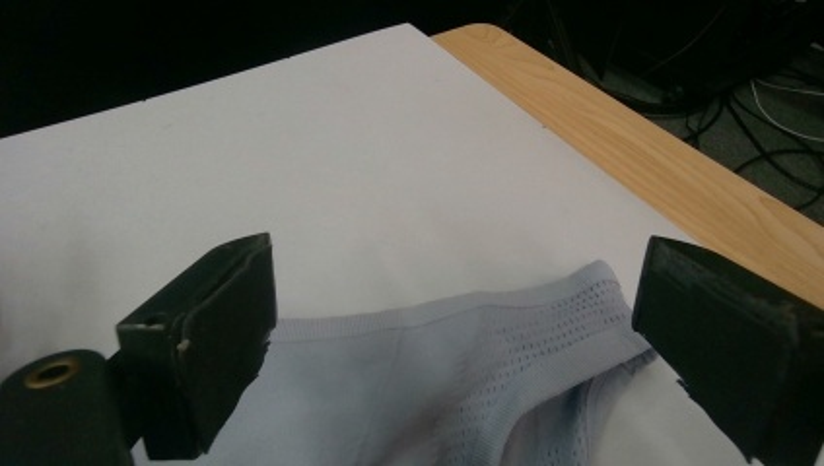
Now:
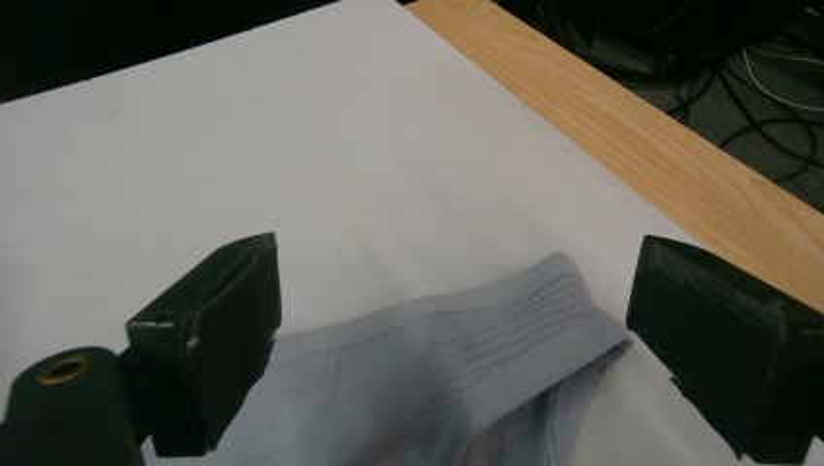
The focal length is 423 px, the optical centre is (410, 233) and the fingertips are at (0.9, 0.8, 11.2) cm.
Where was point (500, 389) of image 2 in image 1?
[541, 379]
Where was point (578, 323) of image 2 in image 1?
[616, 324]
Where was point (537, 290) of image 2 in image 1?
[579, 293]
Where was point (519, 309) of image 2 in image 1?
[562, 309]
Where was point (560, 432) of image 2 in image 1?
[590, 427]
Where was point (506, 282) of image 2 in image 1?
[551, 284]
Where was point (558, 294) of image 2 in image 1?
[599, 297]
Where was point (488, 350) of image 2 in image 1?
[534, 342]
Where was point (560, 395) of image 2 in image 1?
[591, 392]
